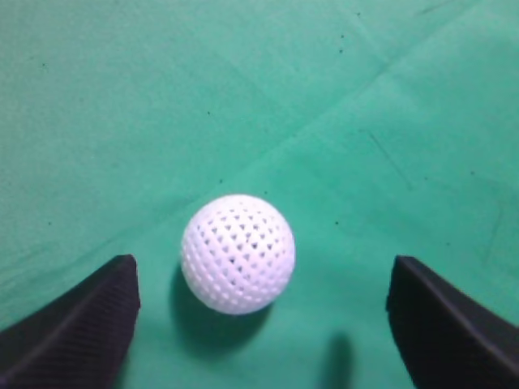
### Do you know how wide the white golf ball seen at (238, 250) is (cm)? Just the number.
3.7

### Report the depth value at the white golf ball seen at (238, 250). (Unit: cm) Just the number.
12.1

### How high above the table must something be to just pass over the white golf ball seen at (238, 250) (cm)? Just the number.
4.0

